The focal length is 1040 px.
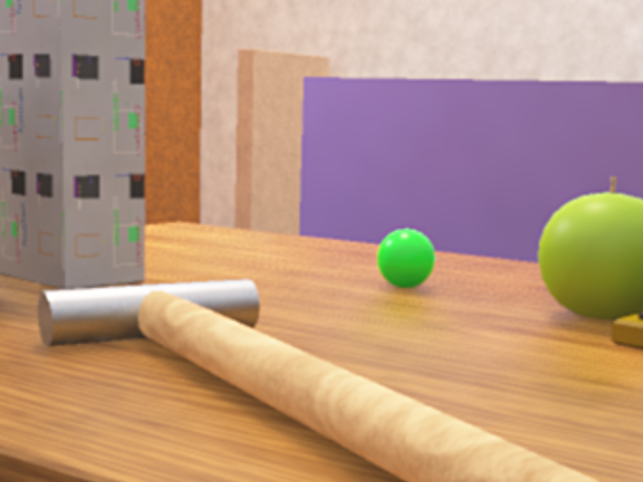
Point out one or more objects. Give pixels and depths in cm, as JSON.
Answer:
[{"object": "ball", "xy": [405, 258], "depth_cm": 68.7}, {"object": "hammer", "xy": [381, 427], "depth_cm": 32.8}, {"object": "box", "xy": [56, 106], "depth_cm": 64.7}]

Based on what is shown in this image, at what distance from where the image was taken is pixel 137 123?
0.684 metres

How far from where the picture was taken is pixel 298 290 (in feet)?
2.247

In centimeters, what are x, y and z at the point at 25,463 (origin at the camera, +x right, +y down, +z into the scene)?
(-10.0, 7.5, 34.7)

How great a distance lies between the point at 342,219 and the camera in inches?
48.73

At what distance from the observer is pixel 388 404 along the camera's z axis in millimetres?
335

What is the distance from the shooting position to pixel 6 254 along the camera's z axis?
2.309ft

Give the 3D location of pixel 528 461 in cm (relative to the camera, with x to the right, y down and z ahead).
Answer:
(5.7, 6.0, 27.9)

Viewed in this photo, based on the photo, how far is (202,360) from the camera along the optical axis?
44.9cm

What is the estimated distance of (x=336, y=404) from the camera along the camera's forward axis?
1.155ft

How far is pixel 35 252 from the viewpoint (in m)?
0.678
